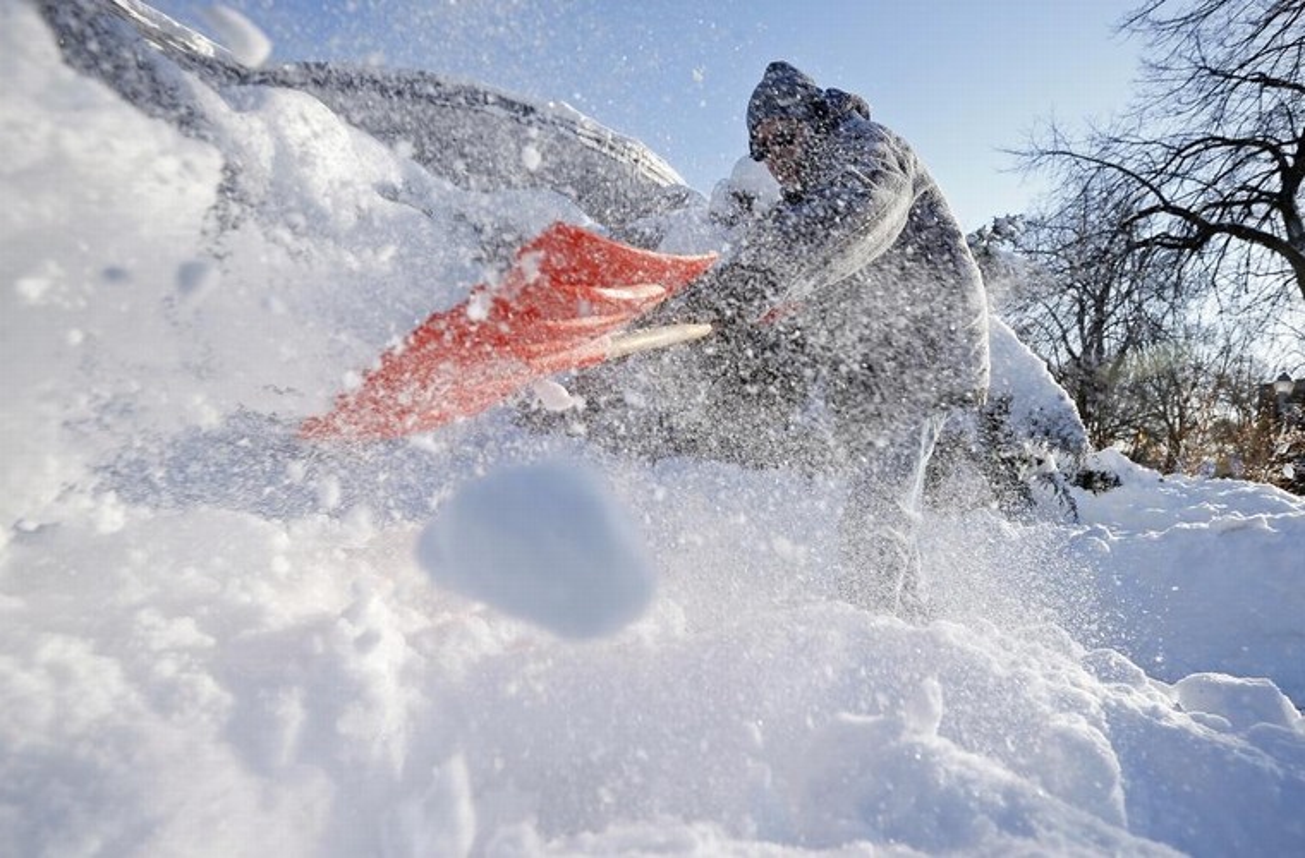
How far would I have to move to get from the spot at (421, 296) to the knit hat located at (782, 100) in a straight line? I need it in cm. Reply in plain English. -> Between the spot at (421, 296) and the knit hat located at (782, 100), the distance is 89.7 cm.
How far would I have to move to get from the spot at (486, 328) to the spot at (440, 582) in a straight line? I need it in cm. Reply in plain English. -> Between the spot at (486, 328) and the spot at (440, 582), the distance is 55.9 cm.
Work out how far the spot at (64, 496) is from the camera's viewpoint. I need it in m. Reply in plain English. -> The spot at (64, 496) lies at roughly 1.080 m from the camera.
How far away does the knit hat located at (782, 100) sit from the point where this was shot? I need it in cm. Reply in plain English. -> The range from the camera to the knit hat located at (782, 100) is 177.0 cm.
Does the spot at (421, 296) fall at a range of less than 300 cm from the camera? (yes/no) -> Yes
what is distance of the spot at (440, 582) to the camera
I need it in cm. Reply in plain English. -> The spot at (440, 582) lies at roughly 112.6 cm from the camera.
